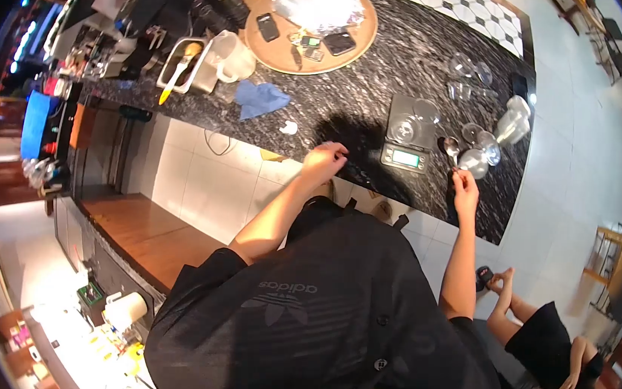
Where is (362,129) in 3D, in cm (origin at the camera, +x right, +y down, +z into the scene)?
(13.6, -17.4, 58.8)

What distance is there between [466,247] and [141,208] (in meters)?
2.333

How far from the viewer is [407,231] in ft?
4.535

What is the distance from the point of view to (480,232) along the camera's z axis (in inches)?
21.20

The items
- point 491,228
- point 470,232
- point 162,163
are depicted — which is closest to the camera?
point 470,232

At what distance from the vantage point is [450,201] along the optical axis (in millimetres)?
556

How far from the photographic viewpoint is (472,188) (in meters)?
0.448

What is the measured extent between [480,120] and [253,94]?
666 mm

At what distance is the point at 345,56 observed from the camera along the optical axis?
572mm

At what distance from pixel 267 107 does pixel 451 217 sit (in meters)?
0.602

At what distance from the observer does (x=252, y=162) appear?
1535 mm

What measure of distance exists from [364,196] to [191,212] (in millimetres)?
1360

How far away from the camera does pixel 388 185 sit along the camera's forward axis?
1.918 ft

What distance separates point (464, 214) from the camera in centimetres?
44.0

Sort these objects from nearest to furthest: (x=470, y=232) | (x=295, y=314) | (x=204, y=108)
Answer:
(x=295, y=314)
(x=470, y=232)
(x=204, y=108)

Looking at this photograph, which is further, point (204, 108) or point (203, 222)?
point (203, 222)

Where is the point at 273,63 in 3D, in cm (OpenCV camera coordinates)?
(-11.3, -38.2, 59.1)

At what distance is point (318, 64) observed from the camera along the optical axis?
22.91 inches

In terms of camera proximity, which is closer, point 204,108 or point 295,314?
point 295,314

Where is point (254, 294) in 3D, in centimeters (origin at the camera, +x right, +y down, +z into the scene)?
(-5.7, 9.8, 21.0)

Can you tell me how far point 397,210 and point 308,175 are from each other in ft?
3.356

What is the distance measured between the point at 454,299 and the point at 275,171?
4.337 ft

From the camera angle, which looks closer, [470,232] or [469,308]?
[469,308]
